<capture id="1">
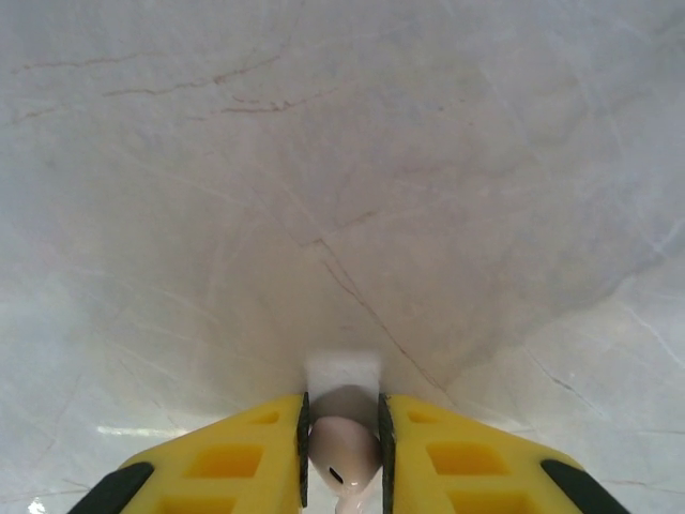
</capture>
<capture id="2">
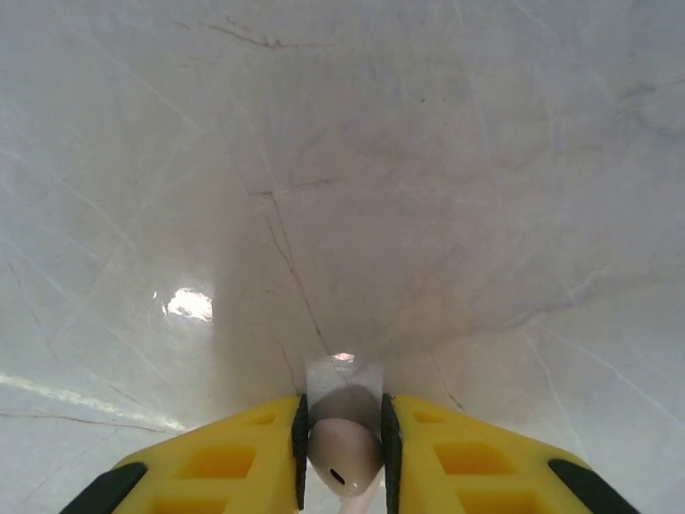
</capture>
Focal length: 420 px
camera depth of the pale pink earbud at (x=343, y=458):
8.7cm.
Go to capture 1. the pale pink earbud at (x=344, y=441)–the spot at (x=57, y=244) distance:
6.9cm.
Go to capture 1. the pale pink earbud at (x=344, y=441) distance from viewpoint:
8.8cm.
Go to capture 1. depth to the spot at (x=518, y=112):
6.6cm.
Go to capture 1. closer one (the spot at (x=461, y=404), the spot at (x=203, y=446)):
The spot at (x=203, y=446).
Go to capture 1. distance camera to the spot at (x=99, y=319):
8.5cm.
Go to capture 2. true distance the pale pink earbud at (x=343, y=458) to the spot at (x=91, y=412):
5.7cm.
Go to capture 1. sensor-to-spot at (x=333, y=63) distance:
6.4cm.
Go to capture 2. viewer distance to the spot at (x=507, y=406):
9.2cm.
